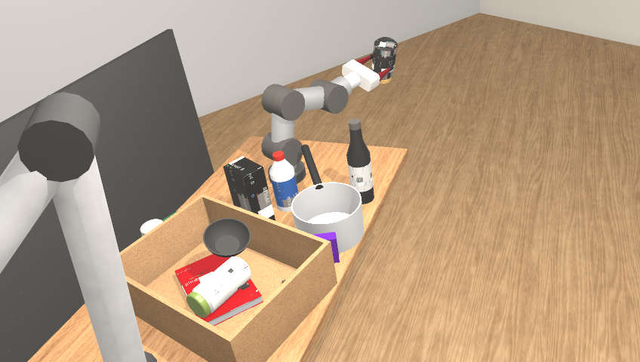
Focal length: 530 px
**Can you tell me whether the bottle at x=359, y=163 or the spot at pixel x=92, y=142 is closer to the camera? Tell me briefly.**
the spot at pixel x=92, y=142

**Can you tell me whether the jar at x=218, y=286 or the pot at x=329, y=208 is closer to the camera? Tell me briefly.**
the jar

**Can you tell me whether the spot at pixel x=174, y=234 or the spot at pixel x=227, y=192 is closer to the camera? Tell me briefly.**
the spot at pixel x=174, y=234

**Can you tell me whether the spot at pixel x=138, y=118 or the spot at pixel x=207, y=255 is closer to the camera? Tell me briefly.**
the spot at pixel x=207, y=255

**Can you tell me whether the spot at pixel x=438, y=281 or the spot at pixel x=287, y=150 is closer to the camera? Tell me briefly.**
the spot at pixel x=287, y=150

